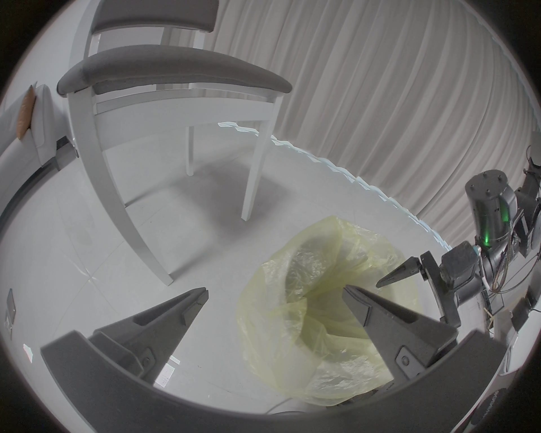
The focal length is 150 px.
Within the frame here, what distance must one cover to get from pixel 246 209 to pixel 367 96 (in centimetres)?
127.6

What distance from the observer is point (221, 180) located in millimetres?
672

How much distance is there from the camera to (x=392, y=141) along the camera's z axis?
35.64 inches

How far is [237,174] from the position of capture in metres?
0.740

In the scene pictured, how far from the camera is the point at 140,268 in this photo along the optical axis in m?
0.316

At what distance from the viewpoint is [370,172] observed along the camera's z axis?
1142 millimetres

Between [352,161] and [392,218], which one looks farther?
[352,161]

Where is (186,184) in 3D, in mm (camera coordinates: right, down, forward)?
(-377, -146, 589)

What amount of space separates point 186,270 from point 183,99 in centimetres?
39.7

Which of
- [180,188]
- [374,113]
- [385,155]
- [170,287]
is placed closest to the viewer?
[170,287]

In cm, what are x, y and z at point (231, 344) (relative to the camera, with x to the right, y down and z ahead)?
(-9.5, 30.1, 27.5)

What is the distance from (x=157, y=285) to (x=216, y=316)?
180 mm

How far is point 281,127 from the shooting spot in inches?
46.43

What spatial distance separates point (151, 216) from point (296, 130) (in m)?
1.260

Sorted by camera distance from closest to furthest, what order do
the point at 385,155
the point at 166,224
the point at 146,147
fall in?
the point at 166,224, the point at 146,147, the point at 385,155

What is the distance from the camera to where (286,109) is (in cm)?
106.2

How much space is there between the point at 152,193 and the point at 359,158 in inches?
57.47

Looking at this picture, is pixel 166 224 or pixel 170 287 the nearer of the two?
pixel 170 287

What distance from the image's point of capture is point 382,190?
3.895ft

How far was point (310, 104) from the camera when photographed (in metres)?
0.992

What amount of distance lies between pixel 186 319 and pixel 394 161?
1556 millimetres

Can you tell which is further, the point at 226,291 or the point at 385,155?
the point at 385,155

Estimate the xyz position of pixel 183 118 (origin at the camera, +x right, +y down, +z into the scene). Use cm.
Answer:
(-11.2, -12.7, 14.8)
